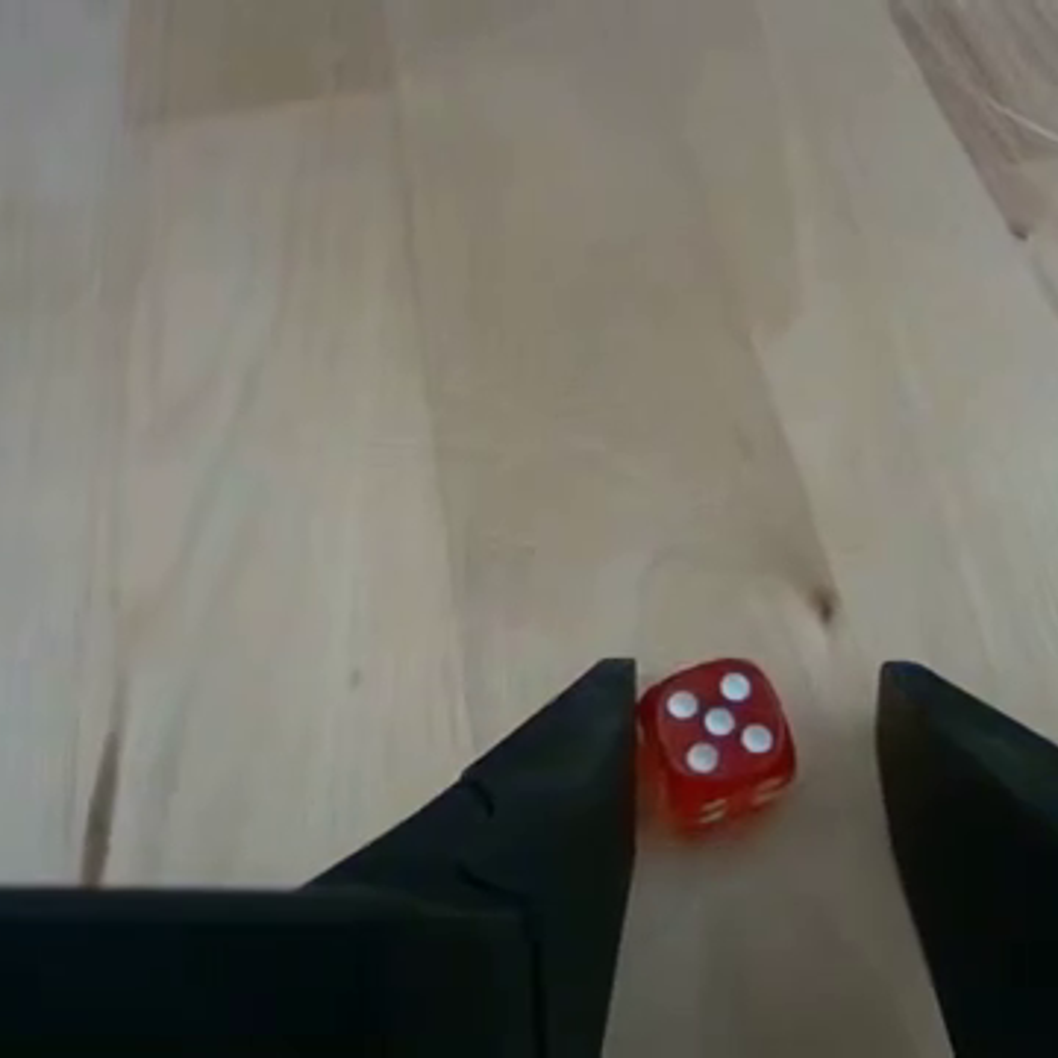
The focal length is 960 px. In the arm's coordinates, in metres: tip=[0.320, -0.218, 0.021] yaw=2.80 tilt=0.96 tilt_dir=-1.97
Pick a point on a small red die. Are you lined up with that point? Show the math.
Small red die: pixel (718, 745)
Spot straight below the gripper: (740, 727)
Gap right in the image ≈ -0.003 m
Gap up in the image ≈ -0.003 m
Image right, in the arm's axes = (cos(yaw), sin(yaw)) = (cos(2.80), sin(2.80)) = (-0.942, 0.335)
Image up, in the arm's axes = (-sin(yaw), cos(yaw)) = (-0.335, -0.942)
Move = gap right · image right + gap up · image up = -0.003 · (-0.942, 0.335) + (-0.003) · (-0.335, -0.942) = (0.004, 0.002) m
Target = tip + move = (0.320, -0.218) + (0.004, 0.002) = (0.324, -0.216) m
Length of the move = √(0.004² + 0.002²) = 0.004 m
Lined up (within 0.02 m)? 0.004 < 0.02, so yes
